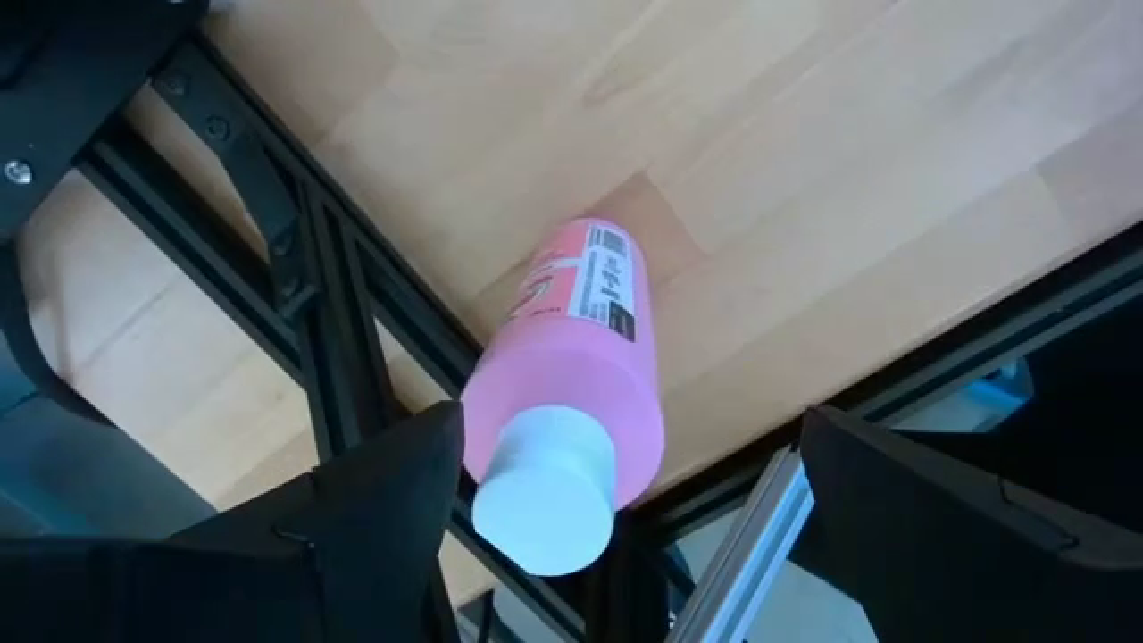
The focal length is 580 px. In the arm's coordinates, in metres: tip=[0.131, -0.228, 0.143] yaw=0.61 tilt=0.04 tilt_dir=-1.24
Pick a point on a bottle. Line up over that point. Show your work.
Bottle: at (575, 397)
Going straight down, the gripper lands at: (624, 383)
Error right in the picture ≈ -0.011 m
Error up in the picture ≈ -0.001 m
Picture right, in the arm's axes = (cos(yaw), sin(yaw)) = (cos(0.61), sin(0.61)) = (0.820, 0.573)
Picture up, in the arm's axes = (-sin(yaw), cos(yaw)) = (-0.573, 0.820)
Move = error right × picture right + error up × picture up = -0.011 × (0.820, 0.573) + (-0.001) × (-0.573, 0.820) = (-0.008, -0.007) m
New position = tip + move = (0.131, -0.228) + (-0.008, -0.007) = (0.123, -0.235) m
Distance to move = √((-0.008)² + (-0.007)²) = 0.011 m
Already lined up (within 0.02 m)? 0.011 < 0.02, so yes
